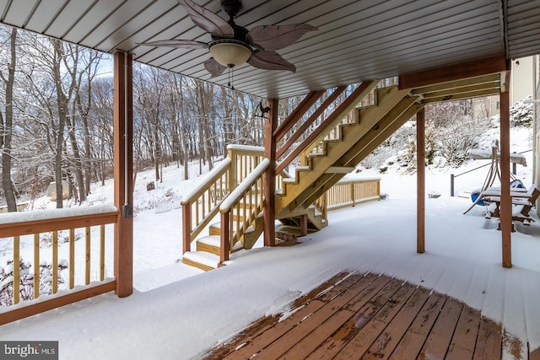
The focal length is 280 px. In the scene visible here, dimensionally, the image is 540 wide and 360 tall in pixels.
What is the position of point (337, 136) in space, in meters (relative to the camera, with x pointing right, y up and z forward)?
(1.07, 0.70, 4.45)

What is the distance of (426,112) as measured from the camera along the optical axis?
14.8 meters

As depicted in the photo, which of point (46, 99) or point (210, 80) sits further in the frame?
point (46, 99)

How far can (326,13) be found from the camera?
2.12 m

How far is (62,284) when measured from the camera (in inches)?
180

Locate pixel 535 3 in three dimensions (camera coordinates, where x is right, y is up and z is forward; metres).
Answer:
(1.91, 1.27, 2.01)

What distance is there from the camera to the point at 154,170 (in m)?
18.2

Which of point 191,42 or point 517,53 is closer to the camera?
point 191,42

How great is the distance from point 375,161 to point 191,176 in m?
10.5

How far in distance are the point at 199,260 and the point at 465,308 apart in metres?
3.15

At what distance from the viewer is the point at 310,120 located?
4.20m

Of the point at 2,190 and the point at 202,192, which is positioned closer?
the point at 202,192

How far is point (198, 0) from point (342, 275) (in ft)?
9.91

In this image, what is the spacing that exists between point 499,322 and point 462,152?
1333cm

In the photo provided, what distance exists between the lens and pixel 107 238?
8.00 metres

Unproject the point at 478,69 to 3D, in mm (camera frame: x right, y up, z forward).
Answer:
(2234, 1182, 2986)

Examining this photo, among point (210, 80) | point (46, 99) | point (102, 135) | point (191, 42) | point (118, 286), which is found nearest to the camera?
point (191, 42)

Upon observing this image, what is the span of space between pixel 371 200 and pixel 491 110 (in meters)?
10.3

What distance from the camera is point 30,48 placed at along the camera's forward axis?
7820 millimetres

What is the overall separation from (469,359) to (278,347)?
1200 mm

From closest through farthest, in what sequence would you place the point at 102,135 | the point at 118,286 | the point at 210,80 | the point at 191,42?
the point at 191,42 < the point at 118,286 < the point at 210,80 < the point at 102,135

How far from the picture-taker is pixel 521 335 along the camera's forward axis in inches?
78.8

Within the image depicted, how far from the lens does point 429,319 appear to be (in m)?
2.24
